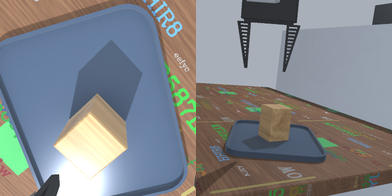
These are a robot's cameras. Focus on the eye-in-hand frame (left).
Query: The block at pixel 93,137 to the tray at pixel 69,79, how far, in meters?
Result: Approx. 0.093m.
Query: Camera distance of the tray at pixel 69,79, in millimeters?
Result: Approx. 283mm.
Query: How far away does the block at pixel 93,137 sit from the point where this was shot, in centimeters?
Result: Approx. 21.8cm.
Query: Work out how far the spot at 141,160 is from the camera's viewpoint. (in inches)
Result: Approx. 11.9in.
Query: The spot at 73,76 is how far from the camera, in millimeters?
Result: Approx. 281mm.
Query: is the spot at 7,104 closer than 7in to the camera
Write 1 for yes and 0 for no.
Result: 0
